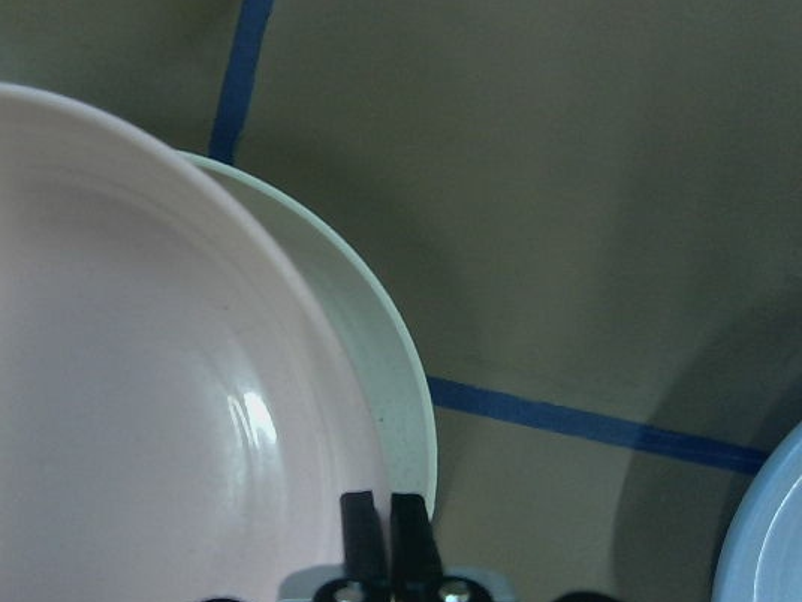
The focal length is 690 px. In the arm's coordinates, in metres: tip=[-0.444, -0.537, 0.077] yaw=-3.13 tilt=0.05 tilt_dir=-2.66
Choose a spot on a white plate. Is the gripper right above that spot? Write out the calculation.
White plate: pixel (108, 424)
Where the gripper would land: (351, 433)
Gap right in the image ≈ -0.073 m
Gap up in the image ≈ 0.016 m
Image right, in the arm's axes = (cos(yaw), sin(yaw)) = (cos(-3.13), sin(-3.13)) = (-1.000, -0.012)
Image up, in the arm's axes = (-sin(yaw), cos(yaw)) = (0.012, -1.000)
Move = gap right · image right + gap up · image up = -0.073 · (-1.000, -0.012) + 0.016 · (0.012, -1.000) = (0.073, -0.015) m
Goal = tip + move = (-0.444, -0.537) + (0.073, -0.015) = (-0.371, -0.552) m
Distance to move = √(0.073² + (-0.015)²) = 0.075 m
Lined up (within 0.02 m)? 0.075 ≥ 0.02, so no
